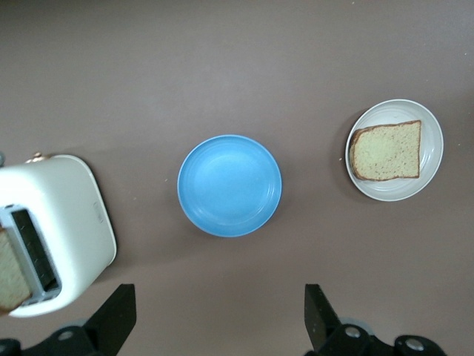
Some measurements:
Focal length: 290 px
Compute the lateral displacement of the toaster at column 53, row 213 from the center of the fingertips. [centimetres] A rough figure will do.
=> Left by 26 cm.
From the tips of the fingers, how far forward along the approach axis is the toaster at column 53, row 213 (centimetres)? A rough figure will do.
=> 24 cm.
